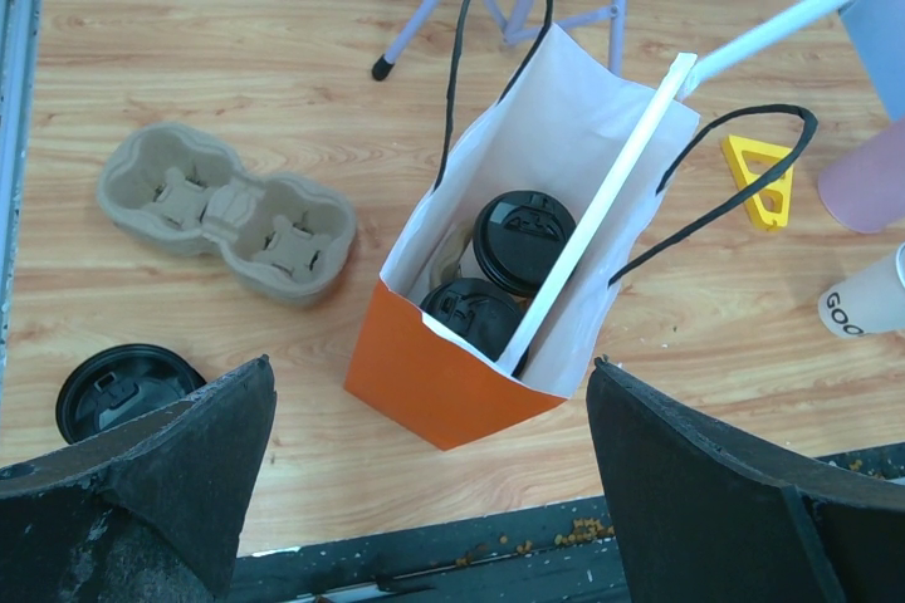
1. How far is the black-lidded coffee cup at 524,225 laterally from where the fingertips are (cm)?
7.1 centimetres to the right.
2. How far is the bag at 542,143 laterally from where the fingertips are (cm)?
7.9 centimetres to the right.
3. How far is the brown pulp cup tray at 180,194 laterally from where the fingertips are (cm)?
23.5 centimetres to the left.
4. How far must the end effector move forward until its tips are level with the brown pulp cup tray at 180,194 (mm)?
313 millimetres.
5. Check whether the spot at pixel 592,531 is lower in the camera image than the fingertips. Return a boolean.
True.
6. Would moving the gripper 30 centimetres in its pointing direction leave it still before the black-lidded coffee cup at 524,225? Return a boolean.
False
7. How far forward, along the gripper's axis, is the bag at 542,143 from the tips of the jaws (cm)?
26.5 centimetres.
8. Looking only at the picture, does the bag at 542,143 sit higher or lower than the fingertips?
Higher.
